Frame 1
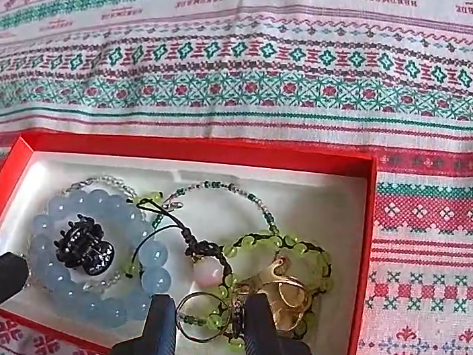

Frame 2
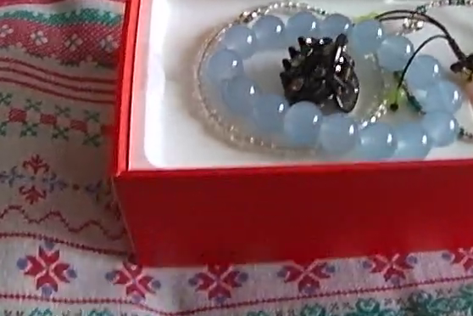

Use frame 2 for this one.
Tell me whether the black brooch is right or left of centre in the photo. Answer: right
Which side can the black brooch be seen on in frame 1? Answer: left
